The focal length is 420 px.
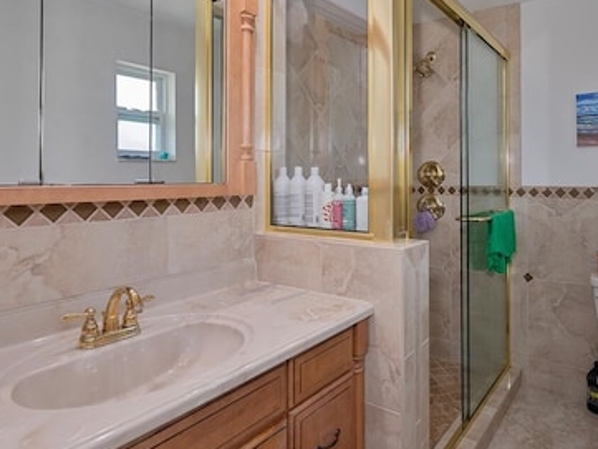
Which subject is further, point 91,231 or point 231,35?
point 231,35

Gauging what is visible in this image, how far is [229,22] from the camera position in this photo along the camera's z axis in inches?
61.4

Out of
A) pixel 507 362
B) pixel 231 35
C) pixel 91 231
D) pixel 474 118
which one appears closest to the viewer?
pixel 91 231

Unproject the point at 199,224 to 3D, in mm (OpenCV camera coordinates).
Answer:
(-329, -4, 1506)

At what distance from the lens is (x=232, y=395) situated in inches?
36.8

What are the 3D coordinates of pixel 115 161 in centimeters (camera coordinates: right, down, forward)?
(-53, -19, 132)

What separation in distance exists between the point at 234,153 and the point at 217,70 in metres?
0.30

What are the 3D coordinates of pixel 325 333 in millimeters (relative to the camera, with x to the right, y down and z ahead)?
(80, 290, 1141)

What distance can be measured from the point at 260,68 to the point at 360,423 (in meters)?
1.32

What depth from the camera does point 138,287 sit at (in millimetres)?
1349

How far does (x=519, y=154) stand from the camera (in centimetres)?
248

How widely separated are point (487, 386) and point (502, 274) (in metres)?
0.66

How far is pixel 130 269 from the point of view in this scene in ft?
4.35

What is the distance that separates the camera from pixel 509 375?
2521 mm

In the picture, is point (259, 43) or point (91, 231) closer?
point (91, 231)

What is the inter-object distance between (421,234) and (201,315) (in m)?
1.37

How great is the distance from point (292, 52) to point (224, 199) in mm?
692

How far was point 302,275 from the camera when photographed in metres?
1.53

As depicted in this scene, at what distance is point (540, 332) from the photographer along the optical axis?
96.5 inches

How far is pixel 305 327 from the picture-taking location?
45.9 inches

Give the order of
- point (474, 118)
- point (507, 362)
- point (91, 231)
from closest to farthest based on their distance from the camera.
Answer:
1. point (91, 231)
2. point (474, 118)
3. point (507, 362)

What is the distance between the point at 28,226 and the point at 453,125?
1.90 metres

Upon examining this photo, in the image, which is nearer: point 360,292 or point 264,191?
point 360,292
